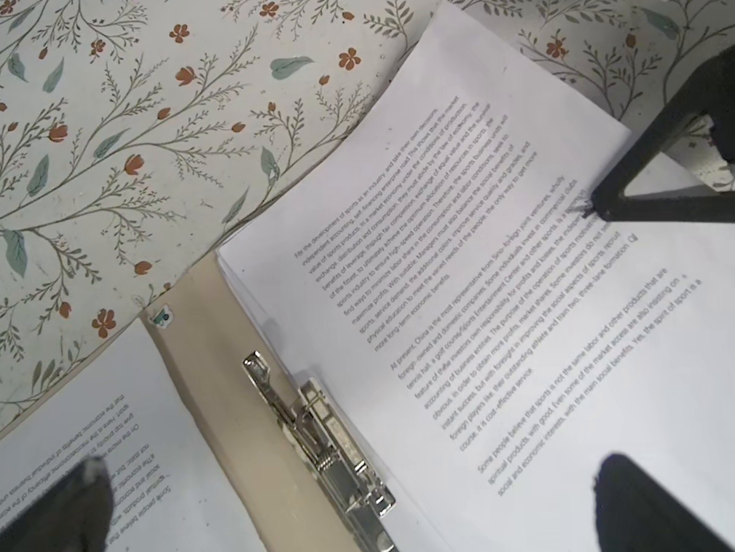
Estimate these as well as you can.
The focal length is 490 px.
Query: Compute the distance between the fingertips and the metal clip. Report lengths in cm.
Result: 18.2 centimeters
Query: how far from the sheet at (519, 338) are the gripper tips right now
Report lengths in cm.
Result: 20.0 centimeters
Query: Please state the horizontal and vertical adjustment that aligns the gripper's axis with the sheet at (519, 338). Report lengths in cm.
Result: 9.5 centimeters right, 9.5 centimeters down
